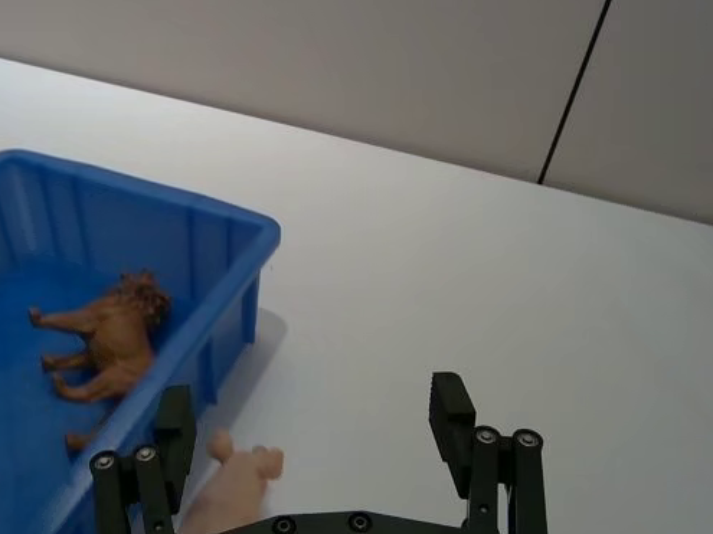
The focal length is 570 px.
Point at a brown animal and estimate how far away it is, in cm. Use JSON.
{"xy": [114, 326], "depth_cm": 28.5}
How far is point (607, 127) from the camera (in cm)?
47.6
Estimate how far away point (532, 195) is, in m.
0.492
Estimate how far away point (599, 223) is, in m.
0.466
